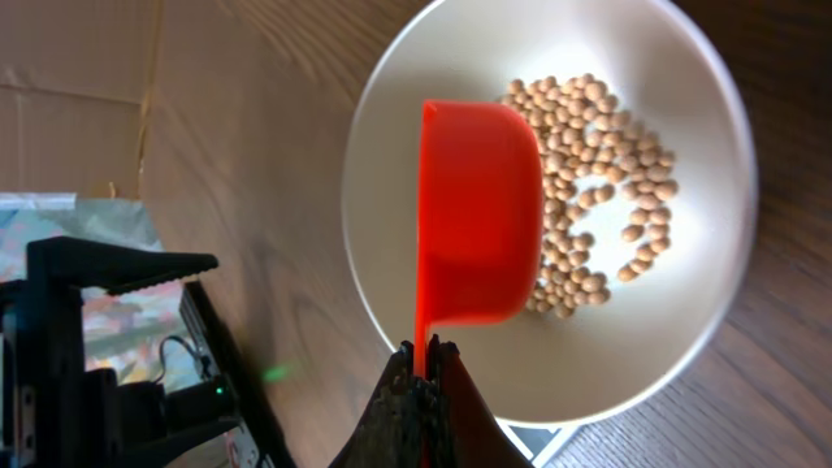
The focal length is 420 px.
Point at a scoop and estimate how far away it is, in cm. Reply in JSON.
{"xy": [481, 189], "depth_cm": 9.3}
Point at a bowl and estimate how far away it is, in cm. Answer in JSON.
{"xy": [562, 372], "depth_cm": 17.0}
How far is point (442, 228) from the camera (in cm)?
9.1
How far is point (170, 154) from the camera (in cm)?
70.7
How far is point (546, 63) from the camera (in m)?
0.188
